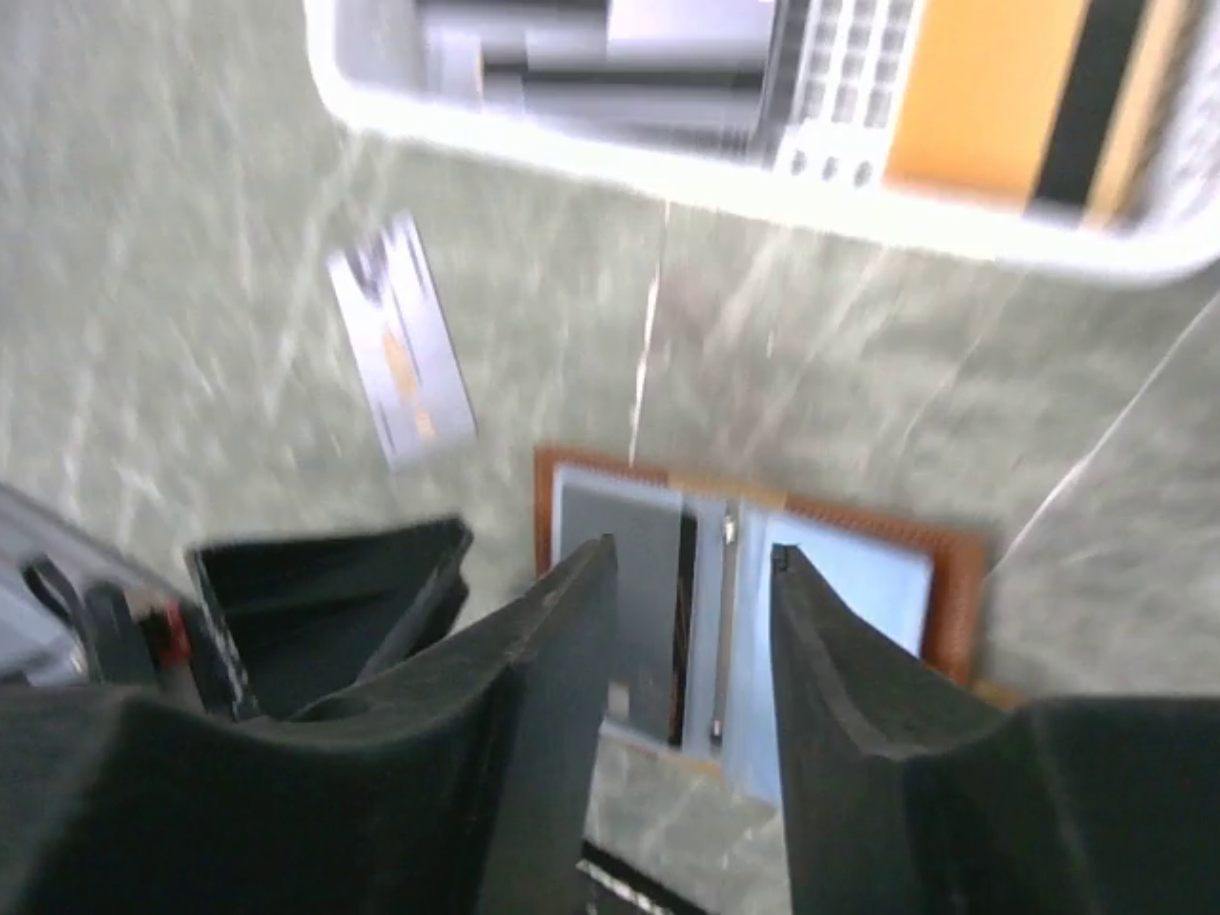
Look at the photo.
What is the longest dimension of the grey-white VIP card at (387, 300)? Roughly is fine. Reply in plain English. The span of the grey-white VIP card at (387, 300) along its longest direction is 86 millimeters.
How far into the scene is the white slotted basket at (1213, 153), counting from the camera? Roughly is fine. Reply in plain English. Relative to the camera, the white slotted basket at (1213, 153) sits at a depth of 183 millimeters.
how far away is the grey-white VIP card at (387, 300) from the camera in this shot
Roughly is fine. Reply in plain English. The estimated depth of the grey-white VIP card at (387, 300) from the camera is 323 millimeters.
